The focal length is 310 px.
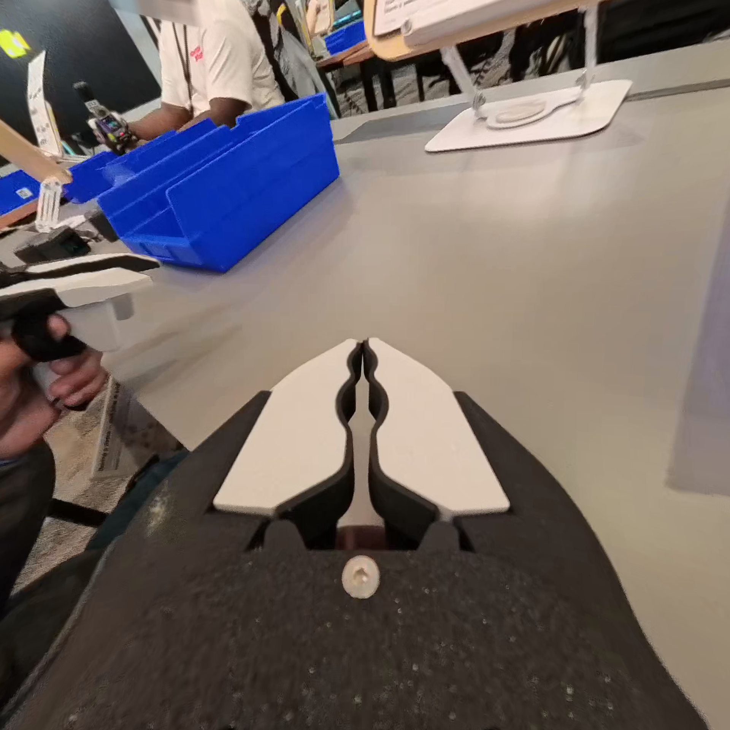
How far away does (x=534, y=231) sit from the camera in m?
0.262

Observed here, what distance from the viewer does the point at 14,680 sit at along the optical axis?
8.95 inches

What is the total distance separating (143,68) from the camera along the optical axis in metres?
2.974

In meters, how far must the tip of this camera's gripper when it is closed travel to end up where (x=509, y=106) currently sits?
0.524

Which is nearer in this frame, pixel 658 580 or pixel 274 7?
pixel 658 580

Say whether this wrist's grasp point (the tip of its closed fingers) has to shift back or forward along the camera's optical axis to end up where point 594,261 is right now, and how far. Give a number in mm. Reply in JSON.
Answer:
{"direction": "forward", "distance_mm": 77}

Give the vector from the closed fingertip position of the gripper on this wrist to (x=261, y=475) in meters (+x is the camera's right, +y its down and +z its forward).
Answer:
(-0.023, 0.035, -0.074)

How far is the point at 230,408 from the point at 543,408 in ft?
0.688

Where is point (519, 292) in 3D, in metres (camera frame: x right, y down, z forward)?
(0.112, -0.052, 0.222)

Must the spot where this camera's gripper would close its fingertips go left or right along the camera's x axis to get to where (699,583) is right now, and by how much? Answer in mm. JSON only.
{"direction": "right", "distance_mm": 119}

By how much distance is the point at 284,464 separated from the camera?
0.072 m

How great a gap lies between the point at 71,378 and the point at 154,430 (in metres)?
0.431

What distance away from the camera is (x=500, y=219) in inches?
11.36

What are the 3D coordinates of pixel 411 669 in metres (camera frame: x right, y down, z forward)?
(0.006, 0.040, 0.040)

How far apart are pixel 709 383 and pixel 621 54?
73.04 inches

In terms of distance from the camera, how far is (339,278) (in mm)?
305

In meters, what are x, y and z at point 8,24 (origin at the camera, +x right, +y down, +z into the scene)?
(-2.736, -2.616, 2.351)

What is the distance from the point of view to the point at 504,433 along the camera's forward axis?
81 mm

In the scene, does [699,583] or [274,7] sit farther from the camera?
[274,7]

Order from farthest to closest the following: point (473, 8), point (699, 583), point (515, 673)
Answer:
point (473, 8) → point (699, 583) → point (515, 673)

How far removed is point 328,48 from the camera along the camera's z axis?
2.374m

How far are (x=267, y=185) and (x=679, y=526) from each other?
1.560 ft

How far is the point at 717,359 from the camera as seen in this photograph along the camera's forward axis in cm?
15.4

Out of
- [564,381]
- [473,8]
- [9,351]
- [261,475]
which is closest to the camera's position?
[261,475]

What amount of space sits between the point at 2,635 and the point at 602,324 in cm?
52.4

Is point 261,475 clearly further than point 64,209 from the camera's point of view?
No

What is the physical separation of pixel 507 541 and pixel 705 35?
2.080 meters
